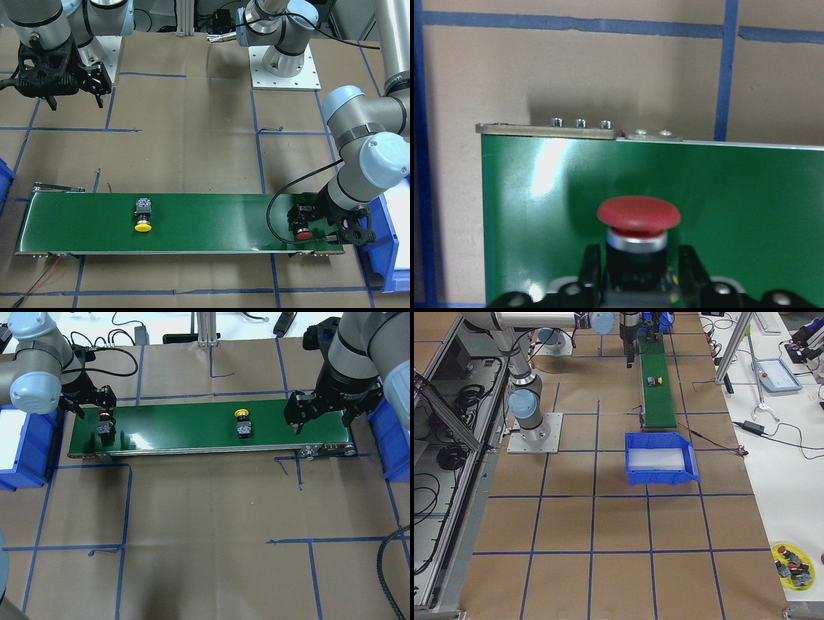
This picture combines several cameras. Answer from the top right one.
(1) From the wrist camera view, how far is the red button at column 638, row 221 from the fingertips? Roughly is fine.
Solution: Around 4 centimeters, I'd say.
